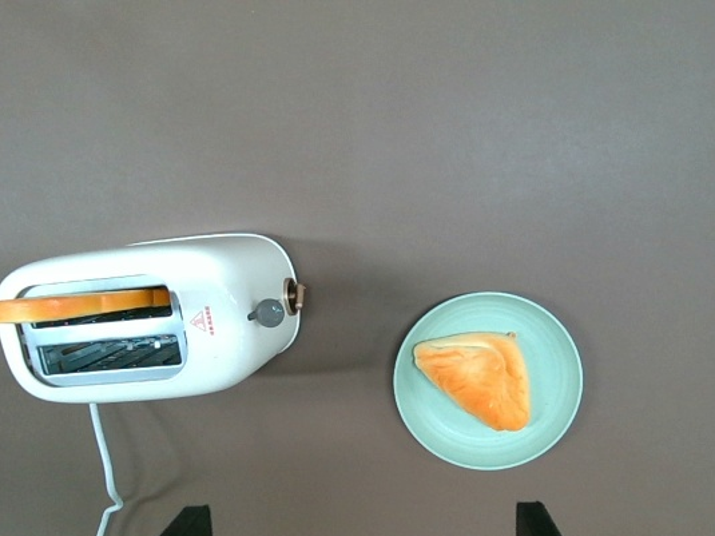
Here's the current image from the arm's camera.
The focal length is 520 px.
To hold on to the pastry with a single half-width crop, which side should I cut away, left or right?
Left.

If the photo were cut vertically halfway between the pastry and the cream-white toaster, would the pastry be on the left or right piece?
Right.

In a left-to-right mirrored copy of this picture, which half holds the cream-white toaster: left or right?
Right.

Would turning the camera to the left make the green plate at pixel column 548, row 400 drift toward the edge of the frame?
Yes.

